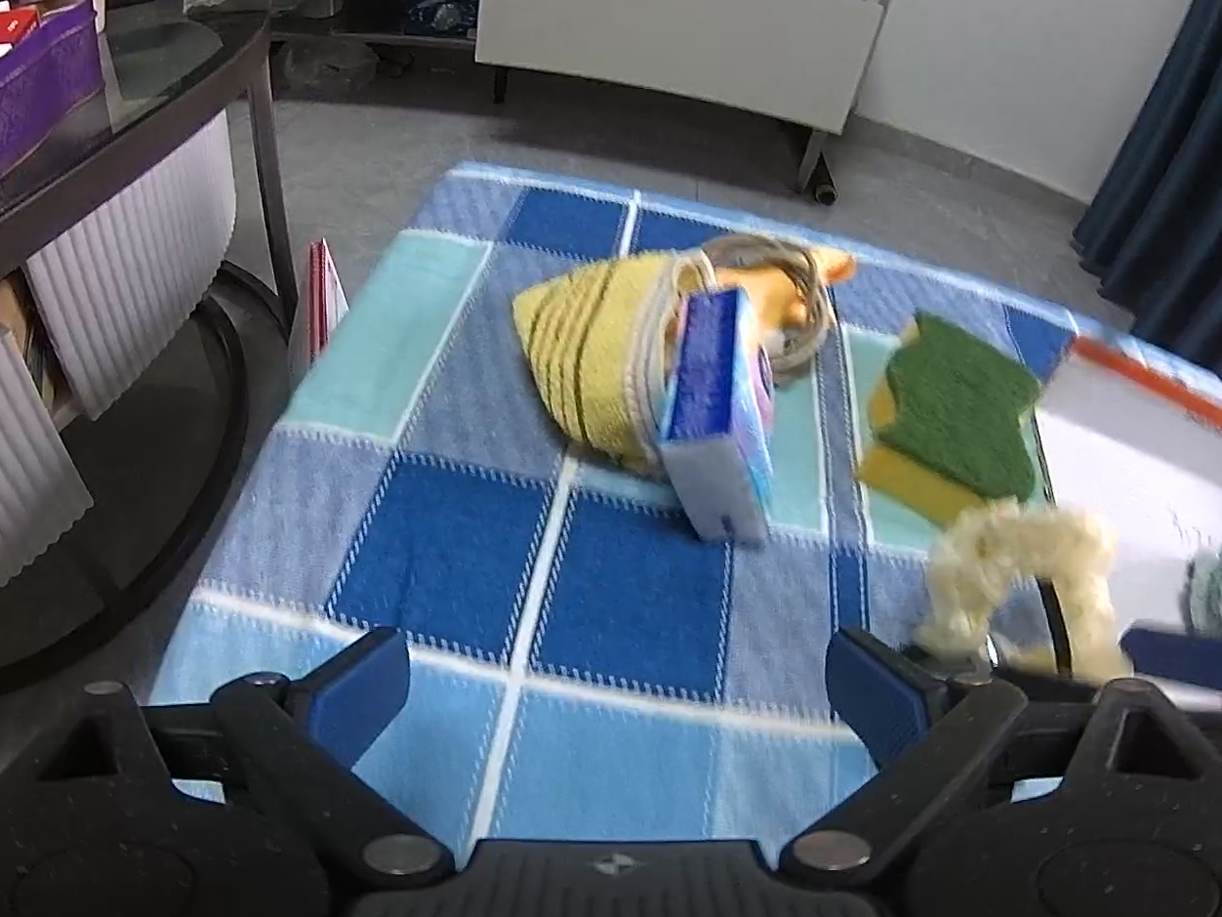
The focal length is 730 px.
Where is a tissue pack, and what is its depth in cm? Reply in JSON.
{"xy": [714, 429], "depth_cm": 21.0}
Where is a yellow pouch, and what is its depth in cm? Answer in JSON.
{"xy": [593, 350], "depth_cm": 24.2}
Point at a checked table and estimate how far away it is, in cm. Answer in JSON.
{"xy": [448, 545], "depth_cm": 22.9}
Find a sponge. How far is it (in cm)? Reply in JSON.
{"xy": [956, 410], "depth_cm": 27.3}
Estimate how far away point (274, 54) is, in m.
1.21
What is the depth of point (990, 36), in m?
1.24
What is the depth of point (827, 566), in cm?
24.8
